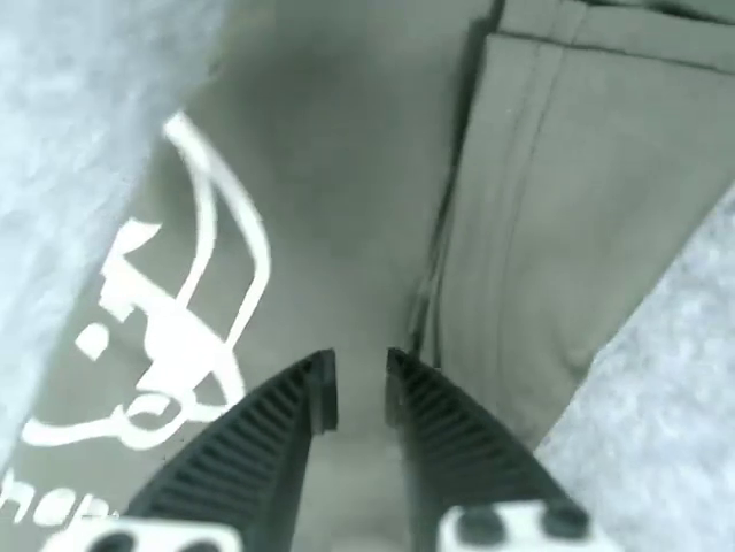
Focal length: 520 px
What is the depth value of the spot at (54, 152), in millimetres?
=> 165 mm.
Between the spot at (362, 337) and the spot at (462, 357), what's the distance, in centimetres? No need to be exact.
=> 3 cm.
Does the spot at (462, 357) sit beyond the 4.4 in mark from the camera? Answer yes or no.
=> Yes.
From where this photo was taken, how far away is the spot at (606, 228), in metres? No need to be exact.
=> 0.14 m.
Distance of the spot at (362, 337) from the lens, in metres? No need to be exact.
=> 0.17 m.
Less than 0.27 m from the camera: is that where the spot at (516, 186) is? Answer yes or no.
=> Yes.
